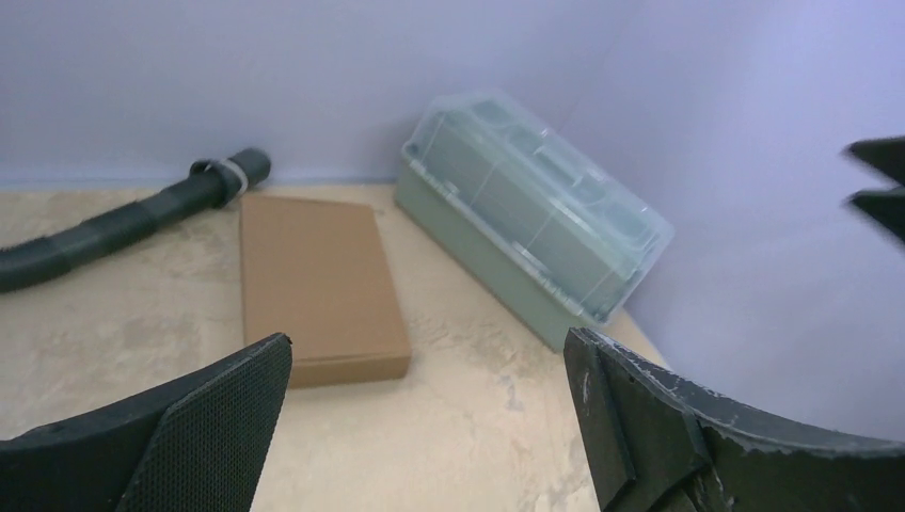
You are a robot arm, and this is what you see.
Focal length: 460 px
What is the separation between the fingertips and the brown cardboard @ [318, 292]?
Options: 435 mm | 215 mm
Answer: 435 mm
